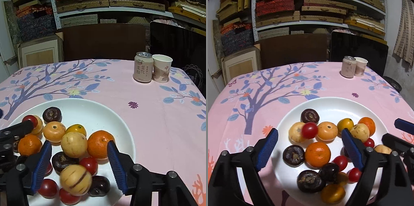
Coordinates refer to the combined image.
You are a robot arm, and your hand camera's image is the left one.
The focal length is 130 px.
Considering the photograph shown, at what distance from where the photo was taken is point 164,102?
31.8cm

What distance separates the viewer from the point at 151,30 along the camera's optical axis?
0.905m

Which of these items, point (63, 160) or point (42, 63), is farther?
point (42, 63)

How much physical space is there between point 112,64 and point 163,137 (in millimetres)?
365

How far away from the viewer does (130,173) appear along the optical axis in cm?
7.6

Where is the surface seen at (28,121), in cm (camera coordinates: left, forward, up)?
(9.4, 14.0, -2.3)

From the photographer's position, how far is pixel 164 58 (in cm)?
38.4

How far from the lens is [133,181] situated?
0.069 meters

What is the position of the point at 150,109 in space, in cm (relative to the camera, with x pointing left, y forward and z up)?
(-11.9, 29.8, -1.5)

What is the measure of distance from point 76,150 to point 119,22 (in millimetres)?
1262

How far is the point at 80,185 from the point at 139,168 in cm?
7.5

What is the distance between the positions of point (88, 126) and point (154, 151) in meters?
0.141

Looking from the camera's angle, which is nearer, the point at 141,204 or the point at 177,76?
the point at 141,204

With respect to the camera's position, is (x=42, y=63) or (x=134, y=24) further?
(x=42, y=63)

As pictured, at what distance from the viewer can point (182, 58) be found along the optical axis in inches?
37.88

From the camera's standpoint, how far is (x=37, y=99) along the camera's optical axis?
1.109 feet

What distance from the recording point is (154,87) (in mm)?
379
